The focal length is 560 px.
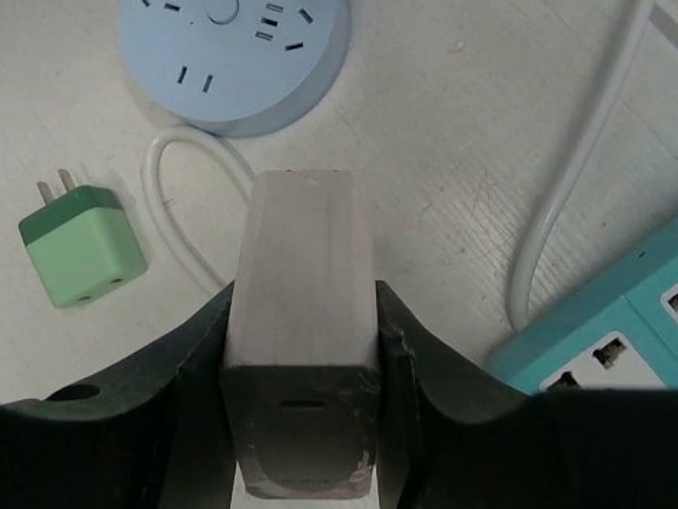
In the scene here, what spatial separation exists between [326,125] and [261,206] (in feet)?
0.457

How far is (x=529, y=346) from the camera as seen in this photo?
20.6 centimetres

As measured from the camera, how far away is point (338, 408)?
10.4 cm

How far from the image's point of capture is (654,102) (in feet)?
0.752

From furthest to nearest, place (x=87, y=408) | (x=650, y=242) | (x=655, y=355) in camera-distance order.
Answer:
(x=650, y=242) → (x=655, y=355) → (x=87, y=408)

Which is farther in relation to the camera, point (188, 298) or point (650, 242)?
point (188, 298)

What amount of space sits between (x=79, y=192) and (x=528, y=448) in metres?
0.248

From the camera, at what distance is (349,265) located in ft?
0.370

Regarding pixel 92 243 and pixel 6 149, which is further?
pixel 6 149

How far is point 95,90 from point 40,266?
0.304 ft

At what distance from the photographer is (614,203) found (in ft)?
0.760

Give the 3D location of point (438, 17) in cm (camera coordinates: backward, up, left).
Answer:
(-24.6, 10.6, -4.5)

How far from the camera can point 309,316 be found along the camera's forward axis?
10.5 cm

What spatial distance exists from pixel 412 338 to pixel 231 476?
0.167 feet

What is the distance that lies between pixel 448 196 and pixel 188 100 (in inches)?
4.72

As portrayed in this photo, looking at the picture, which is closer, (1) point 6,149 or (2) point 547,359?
(2) point 547,359

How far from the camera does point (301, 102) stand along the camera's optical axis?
0.242 m

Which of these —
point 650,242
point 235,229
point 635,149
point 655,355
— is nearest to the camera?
point 655,355

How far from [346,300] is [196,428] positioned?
0.035m

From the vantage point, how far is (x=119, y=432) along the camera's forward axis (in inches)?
2.26

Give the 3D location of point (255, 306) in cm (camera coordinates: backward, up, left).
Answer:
(-10.7, -1.0, 1.6)

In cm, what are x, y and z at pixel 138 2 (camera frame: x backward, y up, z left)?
(-24.2, 11.2, 8.9)

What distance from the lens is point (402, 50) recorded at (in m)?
0.249
